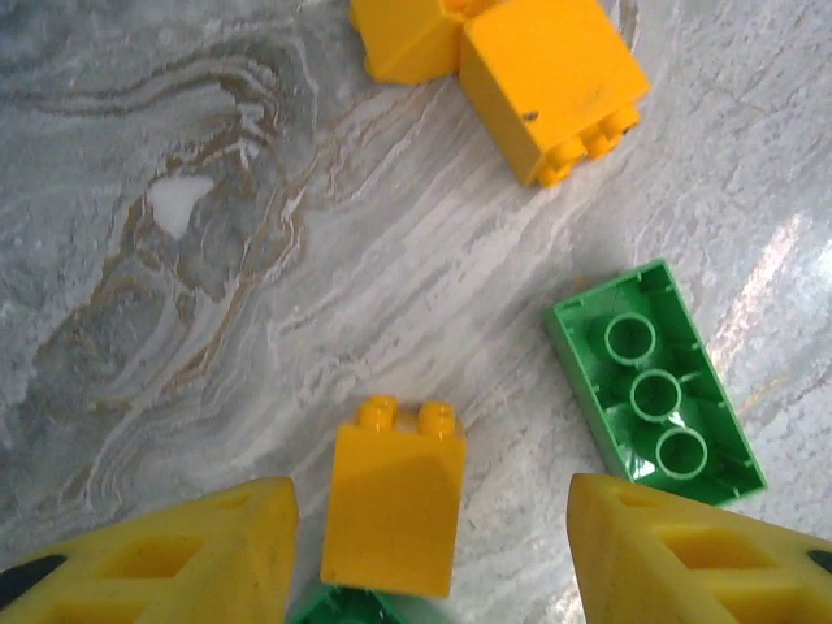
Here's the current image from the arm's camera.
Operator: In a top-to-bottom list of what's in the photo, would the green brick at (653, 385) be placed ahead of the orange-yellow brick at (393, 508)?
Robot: yes
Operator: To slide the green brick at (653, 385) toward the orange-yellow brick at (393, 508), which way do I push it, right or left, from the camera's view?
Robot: left
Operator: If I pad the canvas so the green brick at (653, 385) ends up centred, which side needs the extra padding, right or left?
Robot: right
